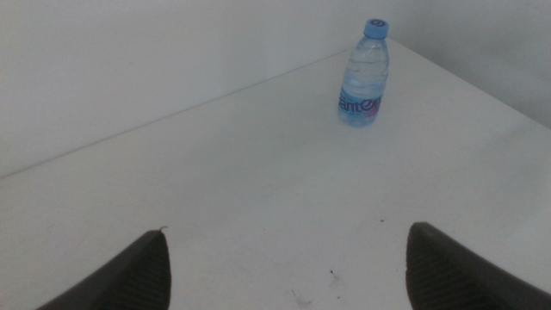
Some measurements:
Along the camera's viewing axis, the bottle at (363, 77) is 0.555 m out.
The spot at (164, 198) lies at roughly 0.528 m from the camera.
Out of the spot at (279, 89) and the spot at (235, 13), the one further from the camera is the spot at (279, 89).
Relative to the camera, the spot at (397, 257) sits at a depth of 0.464 m.
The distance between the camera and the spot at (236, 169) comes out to 0.568 m.
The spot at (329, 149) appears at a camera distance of 0.595 m.
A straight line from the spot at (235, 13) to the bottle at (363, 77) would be 0.225 m long.
